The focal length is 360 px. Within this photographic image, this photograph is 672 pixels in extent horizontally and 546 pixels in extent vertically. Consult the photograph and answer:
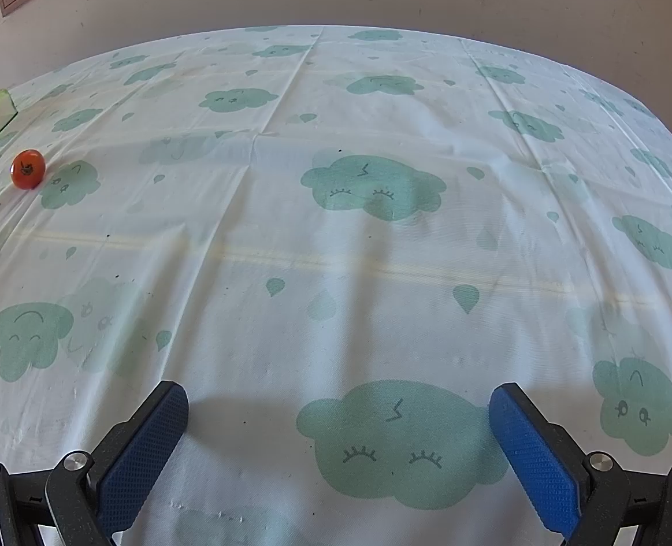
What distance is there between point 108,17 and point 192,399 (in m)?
0.92

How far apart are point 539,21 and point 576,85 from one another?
12.30 inches

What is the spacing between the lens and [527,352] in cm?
12.2

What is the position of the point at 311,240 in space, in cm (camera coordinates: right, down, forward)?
(-1.1, -1.4, 15.7)

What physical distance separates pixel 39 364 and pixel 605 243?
0.29 m

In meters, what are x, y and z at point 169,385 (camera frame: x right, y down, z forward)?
(-0.054, 0.036, 0.101)

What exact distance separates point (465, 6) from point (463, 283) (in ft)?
2.14

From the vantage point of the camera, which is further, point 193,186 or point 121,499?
point 193,186

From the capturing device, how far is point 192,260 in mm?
150

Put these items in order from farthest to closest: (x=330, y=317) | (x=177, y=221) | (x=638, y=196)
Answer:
(x=638, y=196) > (x=177, y=221) > (x=330, y=317)

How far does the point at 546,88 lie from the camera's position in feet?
1.00

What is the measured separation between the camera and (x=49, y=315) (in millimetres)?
131

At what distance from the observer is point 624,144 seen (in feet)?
0.80

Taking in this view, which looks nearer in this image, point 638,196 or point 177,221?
point 177,221

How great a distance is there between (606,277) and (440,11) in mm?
628

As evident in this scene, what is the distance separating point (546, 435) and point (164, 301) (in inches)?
5.70

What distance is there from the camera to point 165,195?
7.06 inches

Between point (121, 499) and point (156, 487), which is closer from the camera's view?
point (121, 499)

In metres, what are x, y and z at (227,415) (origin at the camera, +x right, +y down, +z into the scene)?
(-0.037, 0.048, 0.109)

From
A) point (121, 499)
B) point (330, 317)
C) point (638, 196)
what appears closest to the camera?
point (121, 499)

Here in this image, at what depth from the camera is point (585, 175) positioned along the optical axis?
0.652 feet

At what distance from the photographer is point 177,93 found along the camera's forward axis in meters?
0.27

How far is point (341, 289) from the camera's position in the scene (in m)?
0.14
